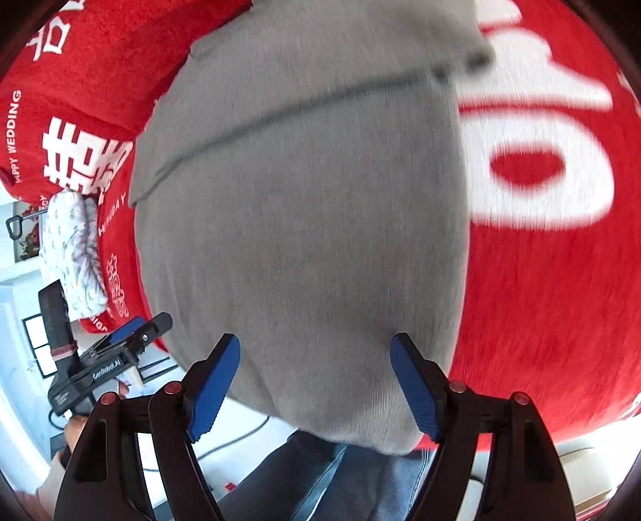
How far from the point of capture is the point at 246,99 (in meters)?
0.14

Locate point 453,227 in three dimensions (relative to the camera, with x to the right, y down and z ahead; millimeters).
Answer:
(61, -20, 95)

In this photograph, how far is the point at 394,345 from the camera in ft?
0.36

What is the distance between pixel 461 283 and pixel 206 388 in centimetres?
11.5

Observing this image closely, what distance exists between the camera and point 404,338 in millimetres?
105

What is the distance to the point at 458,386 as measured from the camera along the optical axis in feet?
0.23

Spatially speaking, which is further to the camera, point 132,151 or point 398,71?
point 132,151

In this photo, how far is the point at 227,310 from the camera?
0.20 metres

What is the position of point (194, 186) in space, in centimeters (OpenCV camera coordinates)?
(-10.7, -7.7, 19.2)

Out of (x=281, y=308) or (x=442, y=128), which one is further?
(x=281, y=308)

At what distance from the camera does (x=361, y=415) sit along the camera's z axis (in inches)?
5.75

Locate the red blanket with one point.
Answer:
[561,280]

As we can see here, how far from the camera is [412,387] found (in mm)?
86

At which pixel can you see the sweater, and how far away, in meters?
(305, 200), 0.135 meters

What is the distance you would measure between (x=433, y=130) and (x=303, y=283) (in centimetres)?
11.0

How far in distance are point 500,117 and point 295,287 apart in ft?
0.48

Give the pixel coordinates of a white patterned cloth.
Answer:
(72, 248)

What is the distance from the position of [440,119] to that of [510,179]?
1.60 inches

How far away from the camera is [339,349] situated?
0.14 metres

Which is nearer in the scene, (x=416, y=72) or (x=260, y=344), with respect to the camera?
(x=416, y=72)
